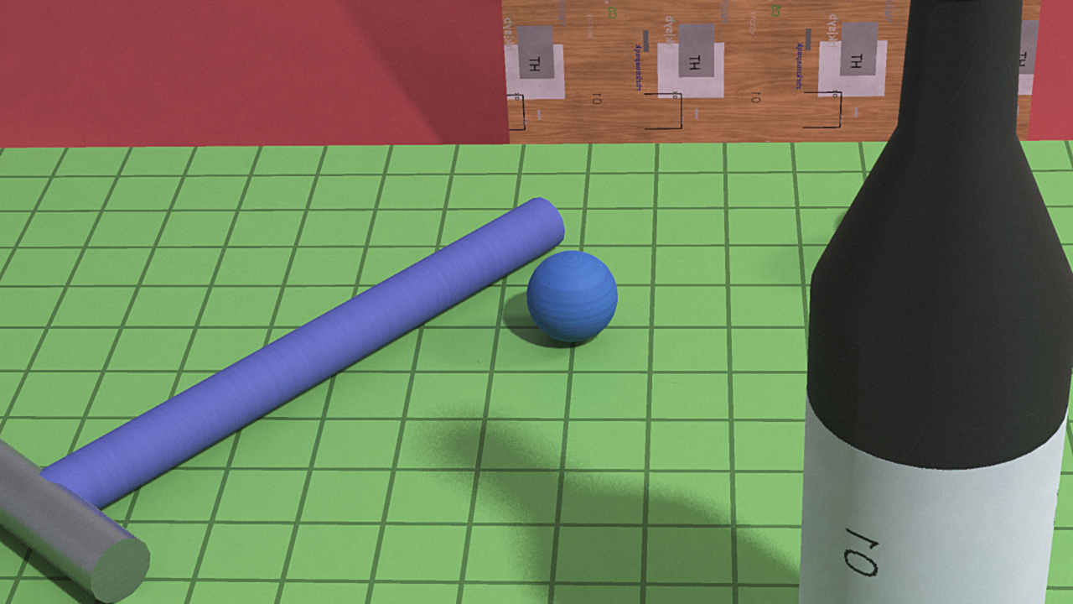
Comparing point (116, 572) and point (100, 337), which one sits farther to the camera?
point (100, 337)

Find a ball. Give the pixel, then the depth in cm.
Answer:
(572, 296), 87.8 cm

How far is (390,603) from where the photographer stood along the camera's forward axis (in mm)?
766

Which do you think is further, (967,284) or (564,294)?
(564,294)

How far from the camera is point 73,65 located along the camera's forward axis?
275.2cm

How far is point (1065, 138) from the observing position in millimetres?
2469

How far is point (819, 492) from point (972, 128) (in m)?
0.127

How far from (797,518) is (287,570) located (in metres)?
0.197

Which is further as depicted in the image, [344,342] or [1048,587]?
[344,342]

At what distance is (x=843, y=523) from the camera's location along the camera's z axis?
60.6cm

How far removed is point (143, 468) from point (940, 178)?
388 millimetres

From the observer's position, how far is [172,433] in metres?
0.826

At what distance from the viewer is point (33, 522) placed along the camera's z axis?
782 mm

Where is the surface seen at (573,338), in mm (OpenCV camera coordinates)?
(16, 16, 890)

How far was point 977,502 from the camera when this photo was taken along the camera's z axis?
585mm

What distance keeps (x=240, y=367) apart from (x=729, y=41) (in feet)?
4.532

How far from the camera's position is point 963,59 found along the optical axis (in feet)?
1.751

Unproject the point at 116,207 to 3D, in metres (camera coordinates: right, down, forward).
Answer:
(-0.208, -0.047, 1.019)
